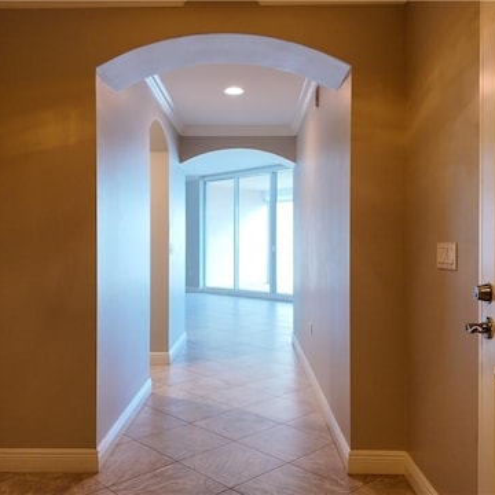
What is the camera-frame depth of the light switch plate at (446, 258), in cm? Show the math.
Edge pixels: (447, 242), (447, 270)
True size across the view ≈ 11.2 cm
Apparent size = 270 − 242 = 28 px
Focal length ≈ 460 px
Depth = focal length × true size / apparent size = 460 × 11.2 / 28 = 184.0 cm
